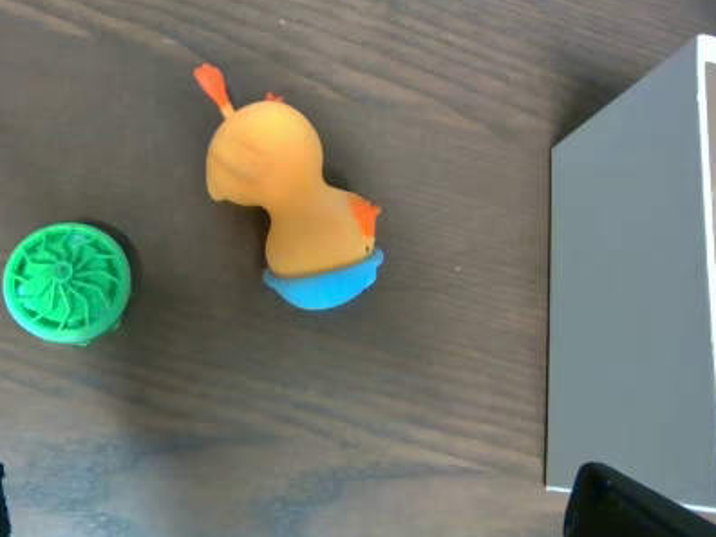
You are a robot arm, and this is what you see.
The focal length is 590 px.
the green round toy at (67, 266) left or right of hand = left
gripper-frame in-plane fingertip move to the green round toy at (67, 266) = 8.7 centimetres left / 2.8 centimetres down
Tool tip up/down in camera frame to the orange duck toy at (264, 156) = up
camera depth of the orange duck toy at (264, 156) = 25.1 centimetres
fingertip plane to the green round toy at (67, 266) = 15.2 centimetres
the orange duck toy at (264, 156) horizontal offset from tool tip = 0.5 centimetres left
